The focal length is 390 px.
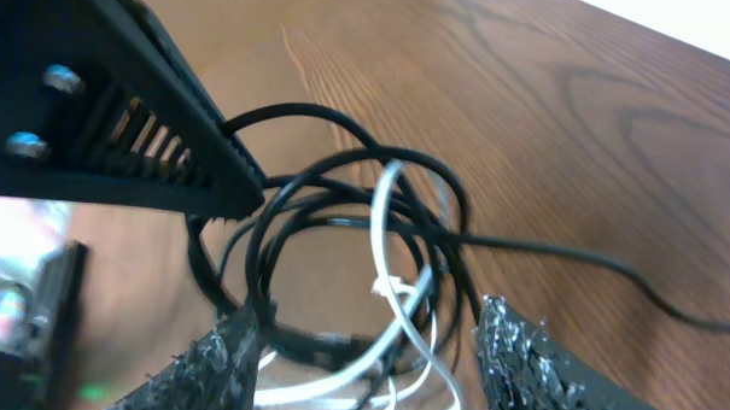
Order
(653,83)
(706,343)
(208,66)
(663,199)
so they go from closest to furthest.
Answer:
(706,343) → (663,199) → (653,83) → (208,66)

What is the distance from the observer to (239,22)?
75.0cm

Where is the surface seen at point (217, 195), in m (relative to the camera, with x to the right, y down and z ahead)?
(-0.049, -0.003, 0.128)

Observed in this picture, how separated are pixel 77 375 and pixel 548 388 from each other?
51.4 cm

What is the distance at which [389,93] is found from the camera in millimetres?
507

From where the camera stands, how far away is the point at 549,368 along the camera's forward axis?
0.227 feet

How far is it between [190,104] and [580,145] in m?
0.348

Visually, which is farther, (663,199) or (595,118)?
(595,118)

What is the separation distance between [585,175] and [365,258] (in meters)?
0.207

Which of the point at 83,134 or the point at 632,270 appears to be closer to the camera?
the point at 83,134

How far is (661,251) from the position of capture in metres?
0.282

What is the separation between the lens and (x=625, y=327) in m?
0.263

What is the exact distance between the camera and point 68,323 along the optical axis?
45.7 cm

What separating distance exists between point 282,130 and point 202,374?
1.654 ft

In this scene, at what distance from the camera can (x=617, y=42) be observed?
415mm

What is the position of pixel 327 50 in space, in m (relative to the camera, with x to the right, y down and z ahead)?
(-0.061, -0.253, 0.633)

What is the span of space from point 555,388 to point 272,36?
79.6 centimetres

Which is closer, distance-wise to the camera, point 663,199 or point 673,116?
point 663,199

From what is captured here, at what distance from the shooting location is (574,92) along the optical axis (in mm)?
397

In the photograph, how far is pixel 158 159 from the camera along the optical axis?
0.120 m

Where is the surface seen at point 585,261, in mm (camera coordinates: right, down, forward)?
(166, 42, 297)

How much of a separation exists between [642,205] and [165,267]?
19.30 inches

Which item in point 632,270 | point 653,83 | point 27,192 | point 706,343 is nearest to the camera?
point 27,192
